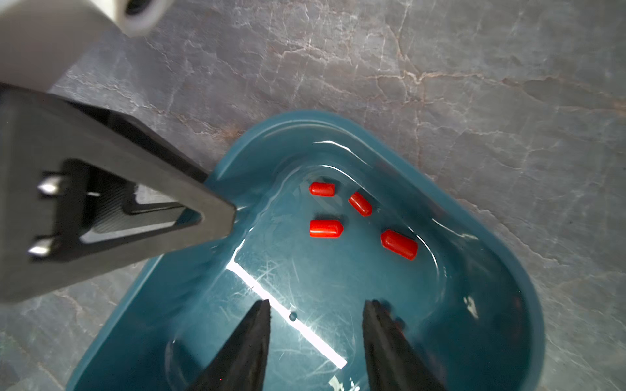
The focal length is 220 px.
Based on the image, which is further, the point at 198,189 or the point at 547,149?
the point at 547,149

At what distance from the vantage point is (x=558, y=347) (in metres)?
0.141

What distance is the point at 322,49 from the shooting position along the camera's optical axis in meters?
0.169

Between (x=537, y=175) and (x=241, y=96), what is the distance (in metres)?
0.218

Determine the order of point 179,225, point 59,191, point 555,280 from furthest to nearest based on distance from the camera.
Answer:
point 555,280, point 179,225, point 59,191

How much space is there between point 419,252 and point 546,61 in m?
0.143

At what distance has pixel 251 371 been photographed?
0.079 metres

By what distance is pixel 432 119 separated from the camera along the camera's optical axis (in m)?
0.155

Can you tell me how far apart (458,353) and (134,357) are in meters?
0.211

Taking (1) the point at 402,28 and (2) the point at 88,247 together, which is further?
(1) the point at 402,28

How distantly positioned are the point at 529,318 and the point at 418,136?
4.31 inches

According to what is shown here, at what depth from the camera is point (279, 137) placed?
0.115 metres

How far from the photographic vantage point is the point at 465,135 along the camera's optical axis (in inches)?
5.95

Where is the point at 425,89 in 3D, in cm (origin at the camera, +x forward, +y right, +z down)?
(15.6, 8.0, -6.7)

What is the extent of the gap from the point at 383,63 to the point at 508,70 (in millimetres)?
82

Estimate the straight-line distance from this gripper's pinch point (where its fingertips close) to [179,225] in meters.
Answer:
0.071

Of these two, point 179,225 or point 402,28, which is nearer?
point 179,225

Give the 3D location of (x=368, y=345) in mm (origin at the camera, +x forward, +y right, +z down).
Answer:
(80, 20, 53)

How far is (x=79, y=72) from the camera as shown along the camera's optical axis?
21.0 cm

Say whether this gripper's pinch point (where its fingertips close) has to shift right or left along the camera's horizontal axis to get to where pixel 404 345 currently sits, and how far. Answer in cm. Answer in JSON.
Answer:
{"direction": "right", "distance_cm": 2.6}

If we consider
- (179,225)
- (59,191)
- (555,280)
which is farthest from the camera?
(555,280)

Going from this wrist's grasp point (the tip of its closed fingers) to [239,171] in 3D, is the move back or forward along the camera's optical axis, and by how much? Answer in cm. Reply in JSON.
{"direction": "forward", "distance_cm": 2.5}

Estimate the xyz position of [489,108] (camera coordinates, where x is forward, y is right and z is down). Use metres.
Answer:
(0.149, 0.120, -0.053)

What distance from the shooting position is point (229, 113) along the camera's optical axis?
0.596ft

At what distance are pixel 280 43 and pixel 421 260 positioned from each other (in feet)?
0.611

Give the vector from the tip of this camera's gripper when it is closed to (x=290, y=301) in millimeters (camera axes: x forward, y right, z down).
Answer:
(73, -18, 28)

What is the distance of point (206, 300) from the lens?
0.591ft
